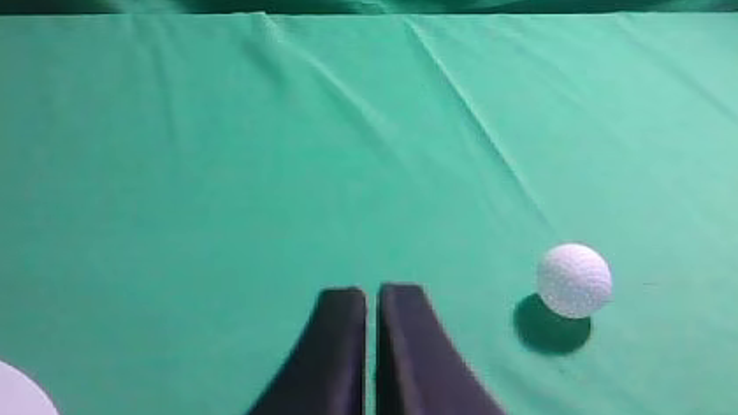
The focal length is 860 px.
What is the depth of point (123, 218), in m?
0.501
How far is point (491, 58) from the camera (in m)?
0.738
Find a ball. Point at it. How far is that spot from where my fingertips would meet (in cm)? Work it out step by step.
Where the fingertips would meet: pixel (378, 352), depth ~ 12.0 cm
Ball: pixel (575, 276), depth ~ 45.9 cm
Ahead = object depth - fingertip depth = 45.9 - 12.0 = 33.9 cm
Right of the fingertips ~ 11.1 cm
Down from the fingertips ~ 4.9 cm
Straight-line distance = sqrt(ahead**2 + right**2 + down**2) = sqrt(33.9**2 + 11.1**2 + 4.9**2) = 36.0 cm
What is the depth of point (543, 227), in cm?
54.9
